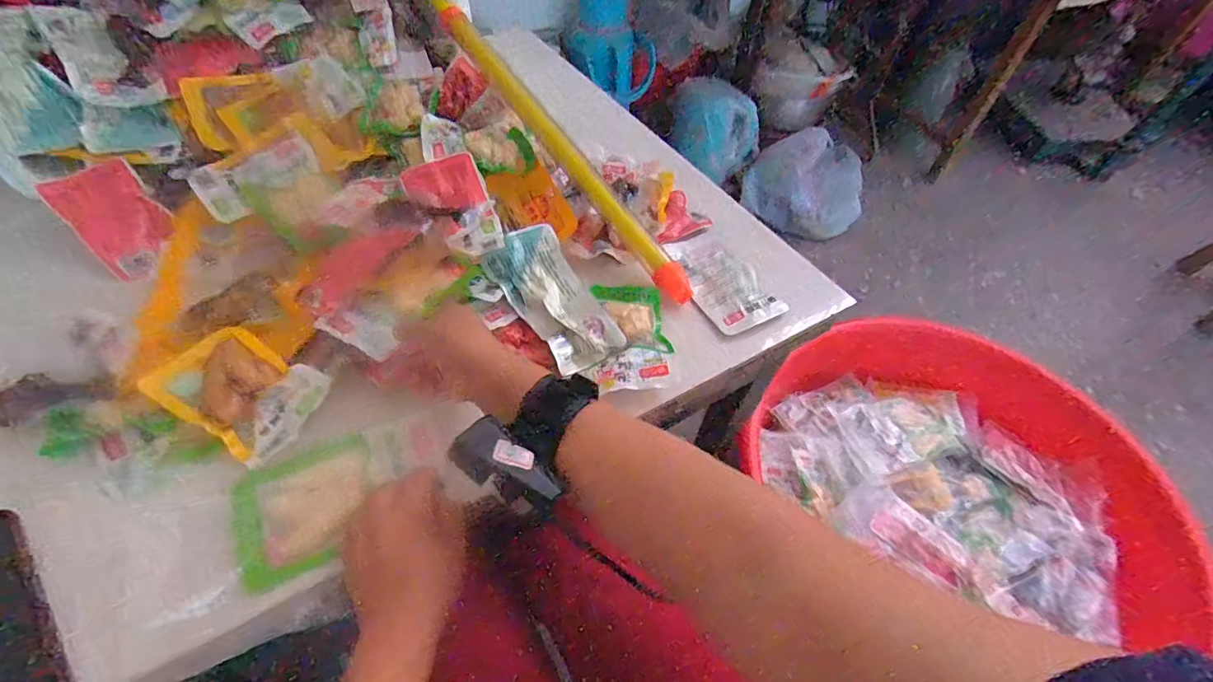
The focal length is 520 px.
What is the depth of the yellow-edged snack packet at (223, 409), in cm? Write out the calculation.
Endpoints: (177, 354), (296, 436)
Actual size ≈ 11.4 cm
Apparent size = √((296 - 177)² + (436 - 354)²) = 145 px
Depth = focal length × actual size / apparent size = 520 × 11.4 / 145 = 40.9 cm
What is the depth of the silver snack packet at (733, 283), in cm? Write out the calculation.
Endpoints: (679, 241), (759, 325)
Actual size ≈ 12.6 cm
Apparent size = √((759 - 679)² + (325 - 241)²) = 116 px
Depth = focal length × actual size / apparent size = 520 × 12.6 / 116 = 56.5 cm
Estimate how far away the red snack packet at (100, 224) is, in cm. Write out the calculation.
Endpoints: (59, 177), (150, 273)
Actual size ≈ 13.5 cm
Apparent size = √((150 - 59)² + (273 - 177)²) = 132 px
Depth = focal length × actual size / apparent size = 520 × 13.5 / 132 = 53.2 cm
